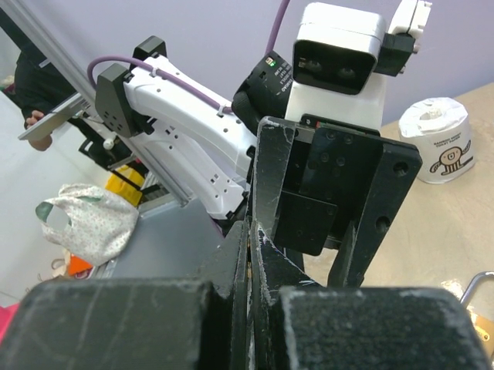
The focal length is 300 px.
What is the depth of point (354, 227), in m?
0.178
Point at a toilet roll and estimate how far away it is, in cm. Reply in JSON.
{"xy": [434, 125], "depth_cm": 48.5}
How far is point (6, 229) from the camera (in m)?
2.139
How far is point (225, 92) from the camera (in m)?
0.712
